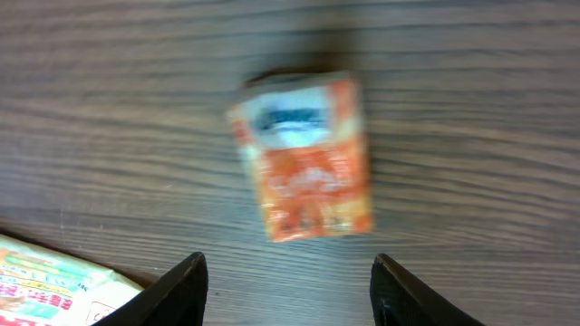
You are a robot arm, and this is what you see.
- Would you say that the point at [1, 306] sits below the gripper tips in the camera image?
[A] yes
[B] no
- [A] yes
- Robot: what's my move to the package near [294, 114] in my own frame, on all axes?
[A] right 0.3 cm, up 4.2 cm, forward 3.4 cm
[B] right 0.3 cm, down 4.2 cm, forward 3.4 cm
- [A] right 0.3 cm, up 4.2 cm, forward 3.4 cm
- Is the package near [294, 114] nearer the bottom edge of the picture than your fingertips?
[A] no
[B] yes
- [A] no
